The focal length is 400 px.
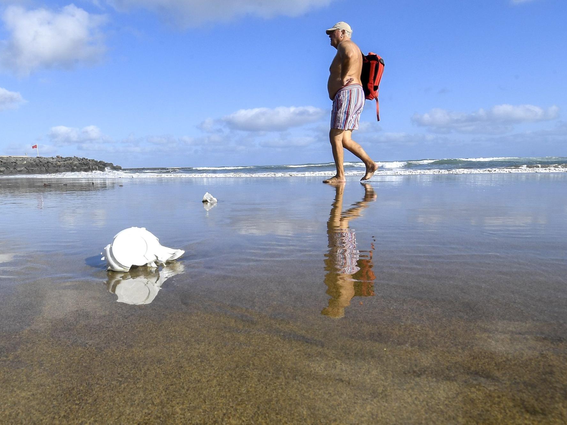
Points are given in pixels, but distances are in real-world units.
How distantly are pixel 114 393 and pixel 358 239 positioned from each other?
2.21 metres

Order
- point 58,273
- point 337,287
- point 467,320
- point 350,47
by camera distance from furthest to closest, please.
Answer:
point 350,47
point 58,273
point 337,287
point 467,320

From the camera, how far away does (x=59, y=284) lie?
6.49ft

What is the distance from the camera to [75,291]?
6.09 ft

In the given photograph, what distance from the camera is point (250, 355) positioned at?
1.21 m

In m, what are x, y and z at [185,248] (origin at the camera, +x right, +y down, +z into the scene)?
(-0.69, 0.25, 2.83)

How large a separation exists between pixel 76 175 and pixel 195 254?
80.0ft

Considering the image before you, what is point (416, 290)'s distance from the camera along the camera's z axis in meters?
1.80

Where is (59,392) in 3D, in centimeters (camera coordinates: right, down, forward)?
(-59, 47, 104)

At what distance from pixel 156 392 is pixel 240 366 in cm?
24

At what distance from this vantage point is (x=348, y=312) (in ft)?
5.01

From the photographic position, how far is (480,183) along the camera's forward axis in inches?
392

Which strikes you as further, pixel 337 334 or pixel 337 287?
pixel 337 287

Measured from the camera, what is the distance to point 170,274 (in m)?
2.12

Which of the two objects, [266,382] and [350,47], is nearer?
[266,382]

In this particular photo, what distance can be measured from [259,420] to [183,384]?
25 cm

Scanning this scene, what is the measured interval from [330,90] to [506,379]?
683 cm

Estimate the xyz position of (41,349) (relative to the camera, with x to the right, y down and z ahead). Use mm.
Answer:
(-776, 440, 1269)

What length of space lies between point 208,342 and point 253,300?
41 centimetres

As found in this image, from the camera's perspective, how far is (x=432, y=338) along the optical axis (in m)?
1.30

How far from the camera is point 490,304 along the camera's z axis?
5.24 ft

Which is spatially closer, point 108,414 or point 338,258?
point 108,414

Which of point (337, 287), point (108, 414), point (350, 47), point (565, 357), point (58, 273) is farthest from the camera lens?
point (350, 47)
